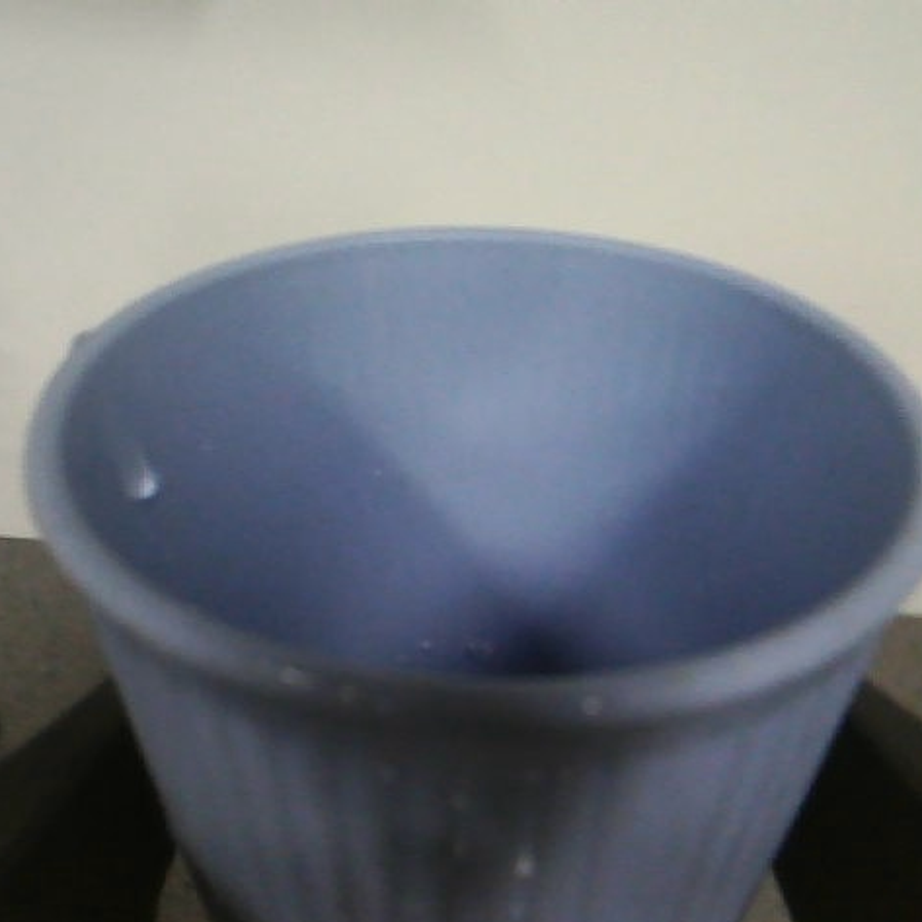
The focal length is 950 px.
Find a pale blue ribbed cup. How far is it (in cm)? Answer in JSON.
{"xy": [492, 554], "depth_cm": 13.7}
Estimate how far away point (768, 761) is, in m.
0.066
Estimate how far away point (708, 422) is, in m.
0.114
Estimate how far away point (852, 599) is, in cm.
6.5
